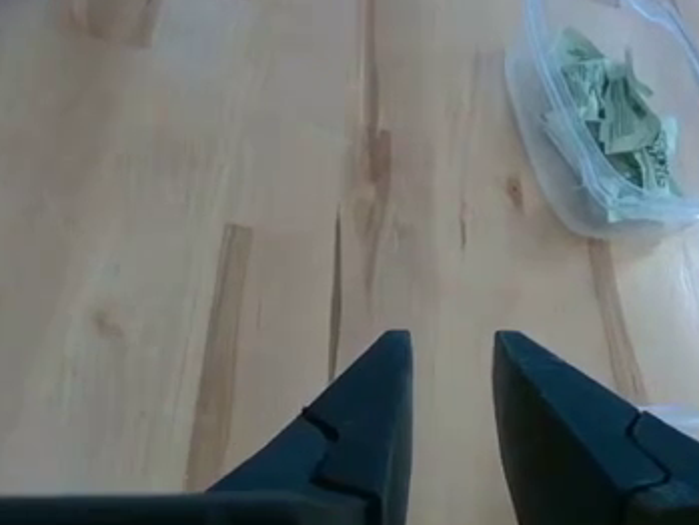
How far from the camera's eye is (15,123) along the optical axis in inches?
9.98

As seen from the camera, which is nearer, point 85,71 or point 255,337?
point 255,337

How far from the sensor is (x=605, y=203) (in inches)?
11.04

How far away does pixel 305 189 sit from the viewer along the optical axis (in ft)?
0.89

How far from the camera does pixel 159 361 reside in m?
0.22

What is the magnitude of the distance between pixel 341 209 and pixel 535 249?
0.293 feet

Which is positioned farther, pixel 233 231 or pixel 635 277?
pixel 635 277

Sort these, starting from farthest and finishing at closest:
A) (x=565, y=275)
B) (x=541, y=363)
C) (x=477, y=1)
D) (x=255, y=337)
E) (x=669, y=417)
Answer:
(x=477, y=1), (x=565, y=275), (x=669, y=417), (x=255, y=337), (x=541, y=363)

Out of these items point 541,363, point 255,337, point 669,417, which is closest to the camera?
point 541,363

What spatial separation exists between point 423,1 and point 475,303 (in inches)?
7.18

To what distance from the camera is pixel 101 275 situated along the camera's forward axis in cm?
23.3

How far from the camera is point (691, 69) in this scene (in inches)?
15.37

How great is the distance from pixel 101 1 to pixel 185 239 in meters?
0.12

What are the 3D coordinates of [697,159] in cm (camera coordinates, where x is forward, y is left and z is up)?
(34.8, -19.5, 5.8)

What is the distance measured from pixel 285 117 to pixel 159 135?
54mm

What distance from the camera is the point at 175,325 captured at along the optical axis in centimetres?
23.1

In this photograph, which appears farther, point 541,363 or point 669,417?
point 669,417

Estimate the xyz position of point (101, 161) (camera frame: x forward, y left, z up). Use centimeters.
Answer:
(25.5, 9.3, 3.8)

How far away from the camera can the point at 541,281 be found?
280 mm

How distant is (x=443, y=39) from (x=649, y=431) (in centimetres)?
30.6

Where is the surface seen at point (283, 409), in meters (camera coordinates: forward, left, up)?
(0.226, 0.022, -0.050)

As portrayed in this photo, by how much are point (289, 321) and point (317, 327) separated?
10 millimetres

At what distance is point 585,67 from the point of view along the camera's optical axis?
0.33 metres
